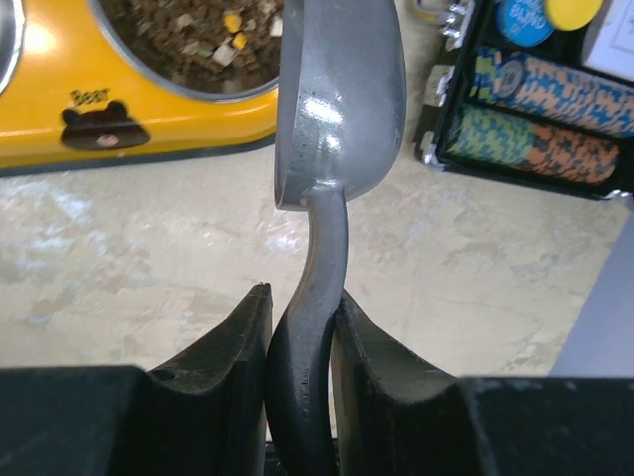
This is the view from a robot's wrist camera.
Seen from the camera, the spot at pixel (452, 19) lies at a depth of 29.9 centimeters.
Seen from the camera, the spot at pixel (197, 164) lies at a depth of 32.1 centimeters.
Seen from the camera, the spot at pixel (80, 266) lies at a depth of 32.5 centimeters.
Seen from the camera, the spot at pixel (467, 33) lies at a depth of 30.0 centimeters.
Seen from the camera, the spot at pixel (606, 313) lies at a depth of 49.2 centimeters.
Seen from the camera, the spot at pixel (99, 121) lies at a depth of 25.1 centimeters.
